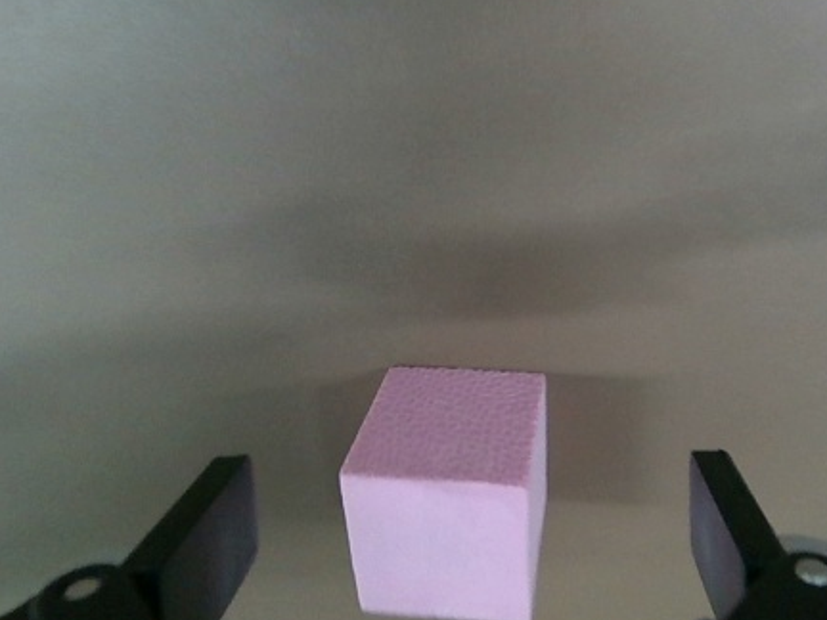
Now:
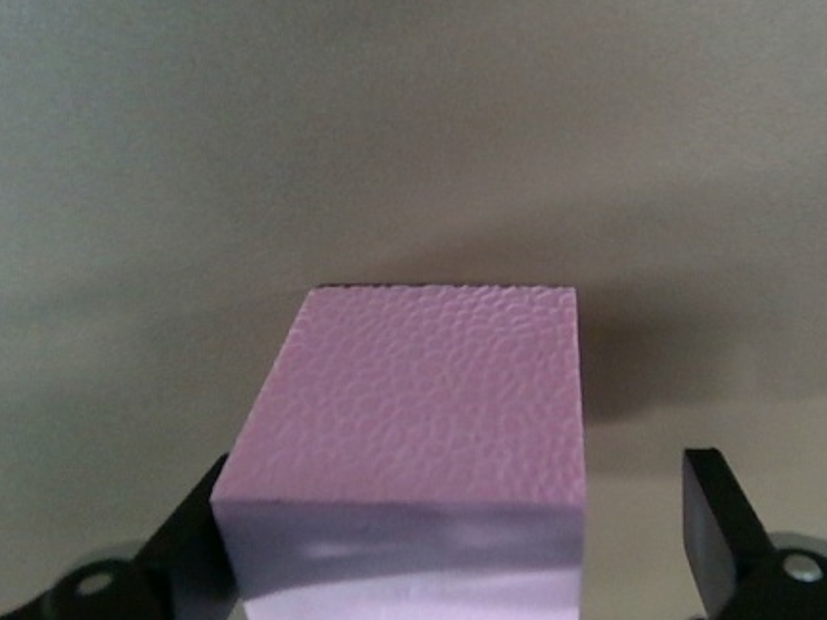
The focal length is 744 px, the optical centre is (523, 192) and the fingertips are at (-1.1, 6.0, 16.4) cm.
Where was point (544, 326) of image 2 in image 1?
[523, 395]
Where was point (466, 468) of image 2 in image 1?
[472, 467]
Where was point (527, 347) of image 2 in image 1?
[511, 407]
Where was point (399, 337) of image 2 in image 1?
[439, 398]
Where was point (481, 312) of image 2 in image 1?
[487, 386]
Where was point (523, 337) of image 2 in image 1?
[510, 401]
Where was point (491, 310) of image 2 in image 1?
[493, 385]
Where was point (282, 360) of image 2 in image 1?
[374, 407]
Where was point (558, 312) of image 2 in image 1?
[532, 388]
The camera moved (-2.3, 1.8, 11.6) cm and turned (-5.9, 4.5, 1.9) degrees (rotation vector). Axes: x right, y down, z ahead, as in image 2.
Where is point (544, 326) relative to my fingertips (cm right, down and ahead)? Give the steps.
Match in image 1: (523, 395)
Lens distortion: small
Without the rotation = (523, 395) rotated by (5.9, -4.5, -1.9) degrees = (470, 316)
Disparity in x = 470 - 544 = -74 px
Pixels from centre = 470 - 523 = -53 px
Depth = (focal length * move right - pixels from centre * move ahead) / disparity = (744 * (-2.3) - (-53) * 11.6) / (-74) = (-1711.2 - (-614.8)) / (-74) = -1096.4 / (-74) = 14.8 cm
Right of the camera = (x - centre x) * depth / focal length = (544 - 523) * 14.8 / 744 = 0.4 cm
Down from the camera = (y - centre y) * depth / focal length = (326 - 192) * 14.8 / 744 = 2.7 cm
Offset = (right, down, depth) - fingertips = (0.4, 2.7, 14.8) - (-1.1, 6.0, 16.4) = (1.5, -3.3, -1.6) cm
Would the fingertips close on that exact spot? no
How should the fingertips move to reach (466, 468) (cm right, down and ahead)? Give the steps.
Match in image 1: (472, 467)
Lens distortion: small
Without the rotation = (472, 467) rotated by (5.9, -4.5, -1.9) degrees = (423, 387)
Disparity in y = 387 - 468 = -81 px
Pixels from centre = 387 - 192 = 195 px
Depth = (focal length * move down - pixels from centre * move ahead) / disparity = (744 * 1.8 - 195 * 11.6) / (-81) = (1339.2 - 2262) / (-81) = -922.8 / (-81) = 11.4 cm
Right of the camera = (x - centre x) * depth / focal length = (466 - 523) * 11.4 / 744 = -0.9 cm
Down from the camera = (y - centre y) * depth / focal length = (468 - 192) * 11.4 / 744 = 4.2 cm
Offset = (right, down, depth) - fingertips = (-0.9, 4.2, 11.4) - (-1.1, 6.0, 16.4) = (0.2, -1.8, -5.0) cm
Would the fingertips close on that exact spot? no
